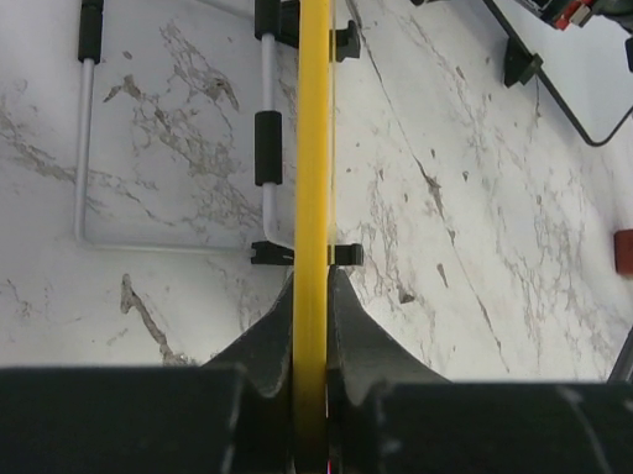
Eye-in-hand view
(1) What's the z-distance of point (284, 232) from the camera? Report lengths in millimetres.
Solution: 296 mm
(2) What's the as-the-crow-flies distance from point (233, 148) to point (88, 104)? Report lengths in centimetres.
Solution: 8.1 cm
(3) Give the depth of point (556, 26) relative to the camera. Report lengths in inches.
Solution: 9.2 in
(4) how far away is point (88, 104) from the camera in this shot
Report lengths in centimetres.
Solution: 23.9 cm
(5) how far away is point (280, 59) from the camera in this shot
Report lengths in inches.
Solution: 12.4 in
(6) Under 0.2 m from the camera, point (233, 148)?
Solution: no
